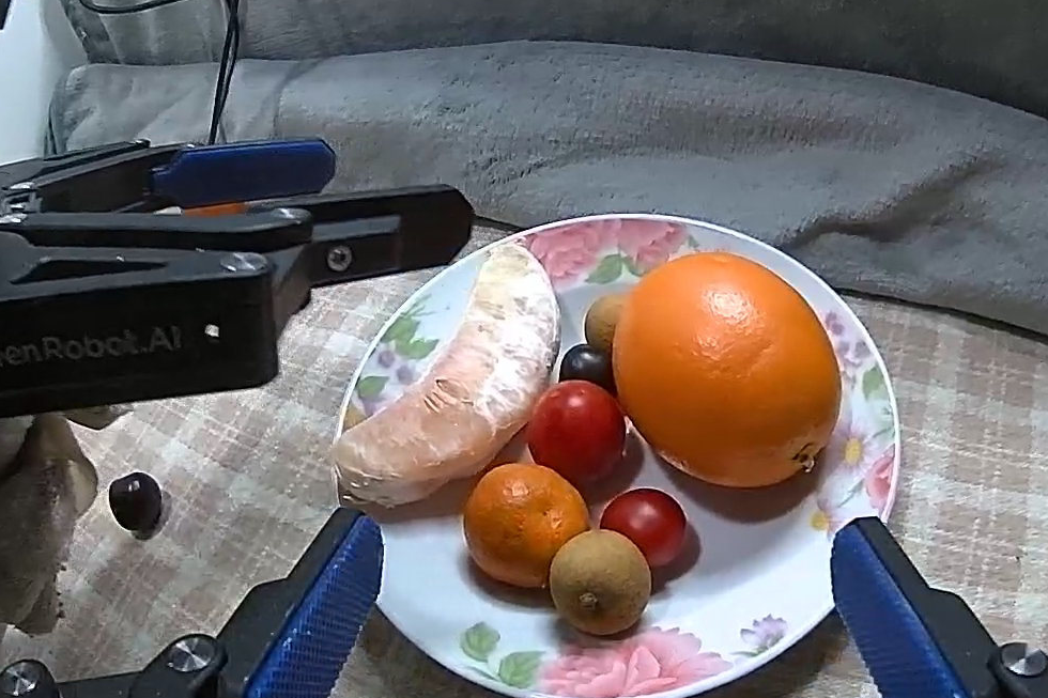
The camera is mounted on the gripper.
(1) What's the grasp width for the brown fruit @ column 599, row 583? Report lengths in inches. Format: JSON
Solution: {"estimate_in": 1.1}
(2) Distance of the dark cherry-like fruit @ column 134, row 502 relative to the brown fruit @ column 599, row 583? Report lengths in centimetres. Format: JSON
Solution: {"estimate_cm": 19.5}
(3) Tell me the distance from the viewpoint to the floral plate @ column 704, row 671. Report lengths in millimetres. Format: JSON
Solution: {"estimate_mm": 148}
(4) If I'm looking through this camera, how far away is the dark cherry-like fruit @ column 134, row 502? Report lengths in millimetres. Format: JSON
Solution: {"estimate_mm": 212}
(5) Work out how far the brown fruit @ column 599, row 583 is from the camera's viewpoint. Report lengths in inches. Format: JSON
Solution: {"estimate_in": 6.3}
